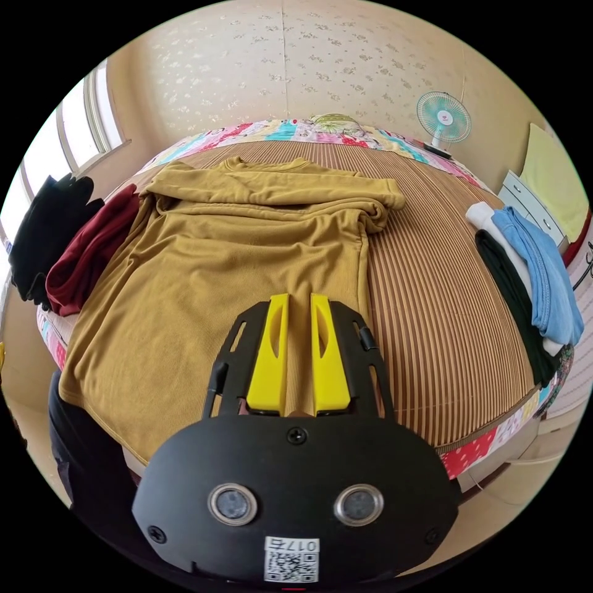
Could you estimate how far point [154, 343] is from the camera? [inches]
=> Roughly 5.5 in.
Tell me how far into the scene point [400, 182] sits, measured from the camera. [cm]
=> Close to 32.6 cm.
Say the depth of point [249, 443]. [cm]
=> I'd say 4.2 cm.
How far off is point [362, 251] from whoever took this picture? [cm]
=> That's 19.2 cm.
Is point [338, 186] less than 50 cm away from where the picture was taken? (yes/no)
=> yes
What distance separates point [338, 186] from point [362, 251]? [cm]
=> ~14.7 cm
